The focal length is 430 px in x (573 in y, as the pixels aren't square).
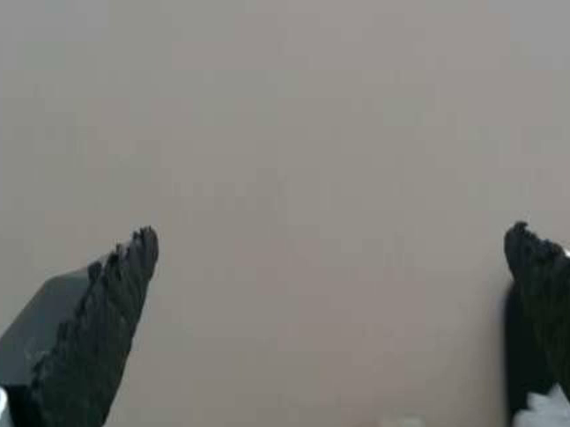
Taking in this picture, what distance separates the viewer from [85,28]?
69.95 inches

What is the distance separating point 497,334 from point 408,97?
0.675m

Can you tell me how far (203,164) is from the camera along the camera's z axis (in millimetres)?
1629

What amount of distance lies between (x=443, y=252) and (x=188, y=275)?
919 mm

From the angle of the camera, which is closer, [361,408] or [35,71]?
[361,408]

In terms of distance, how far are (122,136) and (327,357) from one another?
1016mm

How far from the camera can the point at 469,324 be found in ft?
4.547

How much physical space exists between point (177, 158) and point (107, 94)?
14.19 inches

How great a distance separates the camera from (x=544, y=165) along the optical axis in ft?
4.574

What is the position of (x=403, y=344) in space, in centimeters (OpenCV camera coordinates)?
(40.2, 33.5, 141.8)

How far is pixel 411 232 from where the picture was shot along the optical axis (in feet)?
4.775

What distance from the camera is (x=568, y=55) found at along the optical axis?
1.405 metres

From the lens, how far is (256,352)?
151.0 cm

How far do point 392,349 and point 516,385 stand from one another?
0.389 metres

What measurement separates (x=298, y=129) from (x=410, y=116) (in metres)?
0.400

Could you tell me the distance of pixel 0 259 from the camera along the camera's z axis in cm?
176.4

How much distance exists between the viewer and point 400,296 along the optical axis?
4.720ft

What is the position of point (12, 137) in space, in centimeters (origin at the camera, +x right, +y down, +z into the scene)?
(-111.7, -23.1, 179.7)

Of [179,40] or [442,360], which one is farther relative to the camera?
[179,40]

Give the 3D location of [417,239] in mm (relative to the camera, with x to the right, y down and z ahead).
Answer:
(455, 67, 1449)
